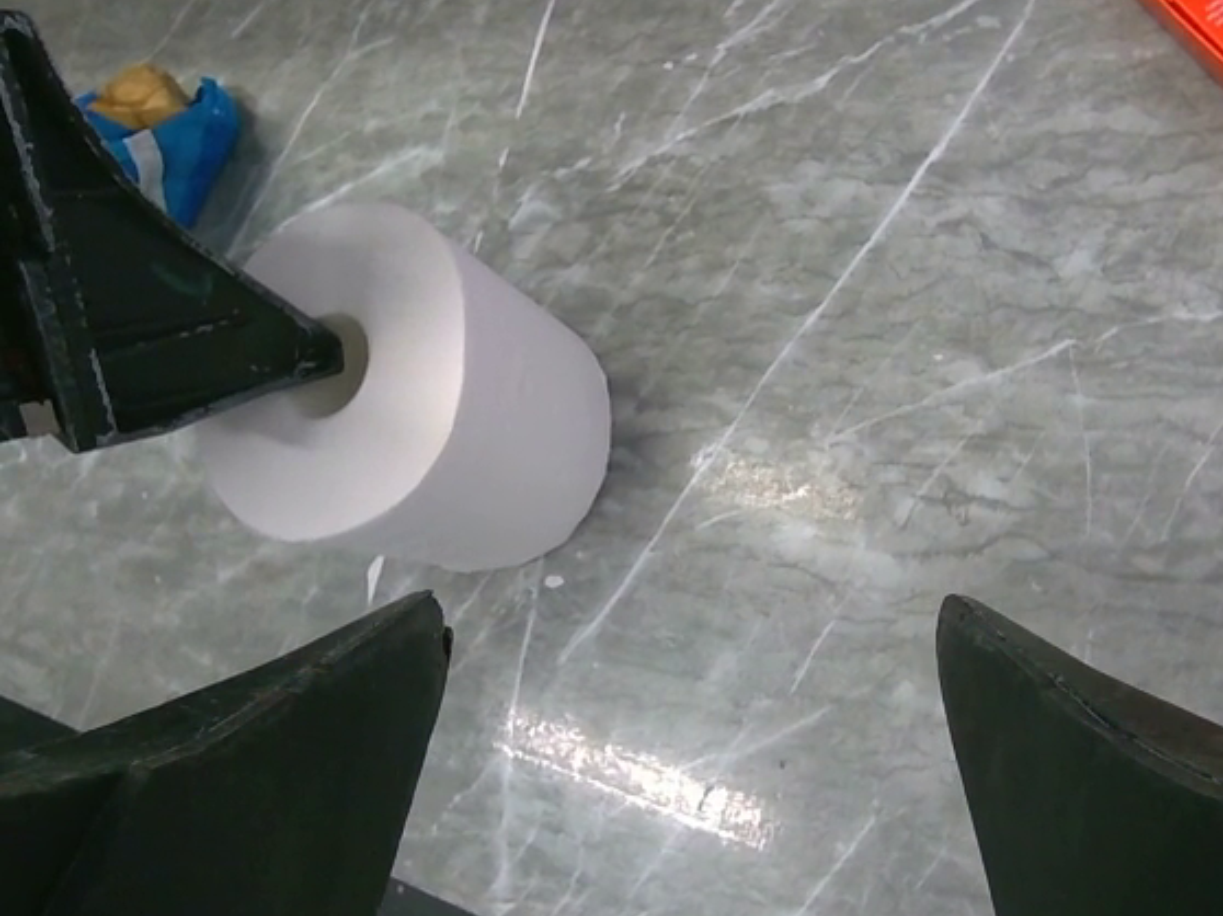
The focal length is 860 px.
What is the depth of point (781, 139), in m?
0.35
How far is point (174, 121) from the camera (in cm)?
39.5
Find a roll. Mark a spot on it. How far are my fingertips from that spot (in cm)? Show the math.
Where the fingertips would meet: at (687, 618), depth ~ 14.9 cm
Roll: at (454, 448), depth ~ 25.6 cm
Forward = object depth - fingertip depth = 25.6 - 14.9 = 10.7 cm
Right of the fingertips ~ -7.3 cm
Down from the fingertips ~ -3.7 cm
Distance = sqrt(forward**2 + right**2 + down**2) = sqrt(10.7**2 + (-7.3)**2 + (-3.7)**2) = 13.5 cm
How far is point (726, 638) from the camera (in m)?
0.32
